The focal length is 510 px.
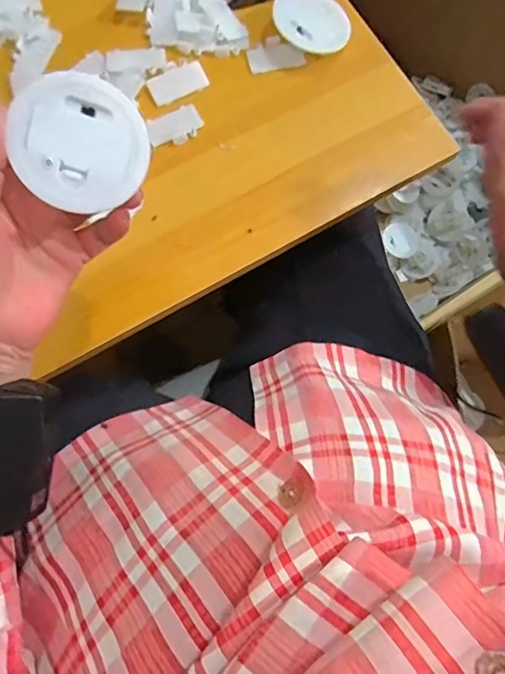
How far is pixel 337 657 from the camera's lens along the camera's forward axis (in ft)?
0.55

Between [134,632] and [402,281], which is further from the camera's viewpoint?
[402,281]

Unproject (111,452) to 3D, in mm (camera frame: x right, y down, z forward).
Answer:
(-88, 72, 314)

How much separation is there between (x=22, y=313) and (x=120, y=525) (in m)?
0.12

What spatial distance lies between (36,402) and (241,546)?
117mm

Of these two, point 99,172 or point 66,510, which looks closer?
point 99,172

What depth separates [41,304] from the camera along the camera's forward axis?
0.28 m

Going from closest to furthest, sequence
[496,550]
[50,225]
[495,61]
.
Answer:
[496,550] → [50,225] → [495,61]

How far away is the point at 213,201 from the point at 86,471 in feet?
0.72

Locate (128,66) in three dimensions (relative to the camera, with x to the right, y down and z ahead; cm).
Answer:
(-10.0, -21.9, 41.0)

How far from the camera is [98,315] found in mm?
372

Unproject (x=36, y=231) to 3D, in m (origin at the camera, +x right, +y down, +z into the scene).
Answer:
(-0.120, -0.058, 0.280)

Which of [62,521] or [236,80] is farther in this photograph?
[236,80]

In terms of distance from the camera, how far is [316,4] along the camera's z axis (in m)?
0.42

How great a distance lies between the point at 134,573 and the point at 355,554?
113 mm

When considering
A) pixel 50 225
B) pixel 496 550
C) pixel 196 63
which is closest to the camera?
pixel 496 550

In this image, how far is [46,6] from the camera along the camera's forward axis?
0.42m

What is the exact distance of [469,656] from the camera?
0.520 feet

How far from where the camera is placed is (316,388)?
31.4 cm

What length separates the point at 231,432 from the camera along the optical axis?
296mm

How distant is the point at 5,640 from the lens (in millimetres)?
245

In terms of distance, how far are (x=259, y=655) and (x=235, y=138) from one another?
1.170ft

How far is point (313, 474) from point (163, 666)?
0.357 ft
